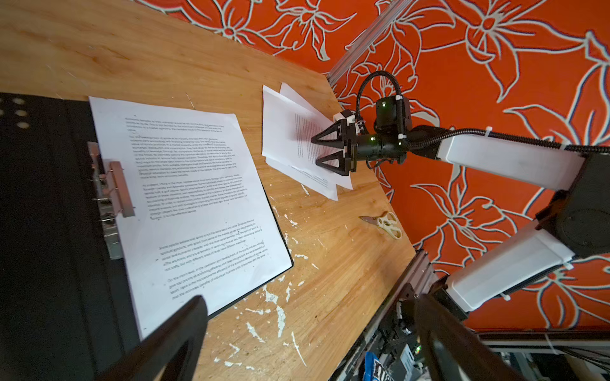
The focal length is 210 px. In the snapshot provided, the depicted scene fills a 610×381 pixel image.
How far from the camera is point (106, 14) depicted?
1.161ft

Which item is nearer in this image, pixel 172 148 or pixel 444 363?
pixel 444 363

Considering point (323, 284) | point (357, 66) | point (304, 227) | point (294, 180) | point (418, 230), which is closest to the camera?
point (323, 284)

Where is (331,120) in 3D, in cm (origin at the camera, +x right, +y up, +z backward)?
(7.5, 20.1, -73.0)

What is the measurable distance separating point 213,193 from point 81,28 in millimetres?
300

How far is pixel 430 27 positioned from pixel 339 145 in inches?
21.44

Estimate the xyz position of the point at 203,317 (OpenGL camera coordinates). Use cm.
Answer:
(-4.6, -5.5, -9.3)

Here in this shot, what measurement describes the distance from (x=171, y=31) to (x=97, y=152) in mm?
305

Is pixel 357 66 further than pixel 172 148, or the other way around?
pixel 357 66

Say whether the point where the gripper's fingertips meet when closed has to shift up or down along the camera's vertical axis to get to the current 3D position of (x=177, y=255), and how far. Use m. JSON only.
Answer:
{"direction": "down", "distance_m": 0.036}

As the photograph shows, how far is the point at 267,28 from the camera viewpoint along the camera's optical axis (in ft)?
1.96

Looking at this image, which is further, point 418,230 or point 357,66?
point 357,66

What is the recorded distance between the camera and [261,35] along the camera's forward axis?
2.000ft

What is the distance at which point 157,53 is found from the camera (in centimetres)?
38.7

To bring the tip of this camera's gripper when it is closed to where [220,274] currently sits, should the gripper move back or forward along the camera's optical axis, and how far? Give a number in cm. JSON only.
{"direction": "forward", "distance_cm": 20.4}

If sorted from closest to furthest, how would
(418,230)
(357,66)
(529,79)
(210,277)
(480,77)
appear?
(210,277) < (529,79) < (480,77) < (418,230) < (357,66)

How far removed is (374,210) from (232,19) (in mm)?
621

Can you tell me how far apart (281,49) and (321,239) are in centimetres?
56.8

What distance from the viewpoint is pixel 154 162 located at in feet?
0.99

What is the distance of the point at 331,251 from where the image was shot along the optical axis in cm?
46.2

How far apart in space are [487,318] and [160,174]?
95.4cm

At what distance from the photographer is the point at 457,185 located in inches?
26.90

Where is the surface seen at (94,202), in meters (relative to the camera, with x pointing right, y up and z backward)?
(-0.249, -0.021, -0.246)

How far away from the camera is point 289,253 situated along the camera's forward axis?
1.275 feet

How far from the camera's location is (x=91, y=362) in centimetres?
19.8

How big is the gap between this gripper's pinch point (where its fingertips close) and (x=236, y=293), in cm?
24.9

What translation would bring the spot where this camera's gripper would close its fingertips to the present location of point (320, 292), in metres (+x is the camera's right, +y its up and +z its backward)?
(0.021, -0.140, -0.305)
